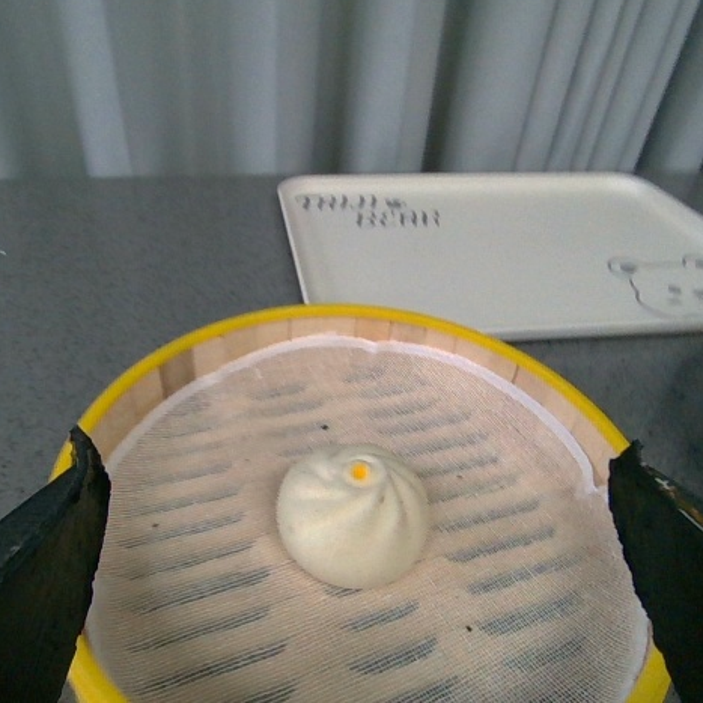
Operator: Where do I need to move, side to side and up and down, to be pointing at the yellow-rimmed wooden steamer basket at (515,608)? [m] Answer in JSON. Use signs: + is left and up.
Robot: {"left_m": -0.069, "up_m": -0.117}
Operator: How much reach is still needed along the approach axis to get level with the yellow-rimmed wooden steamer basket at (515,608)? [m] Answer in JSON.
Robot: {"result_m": 0.061}
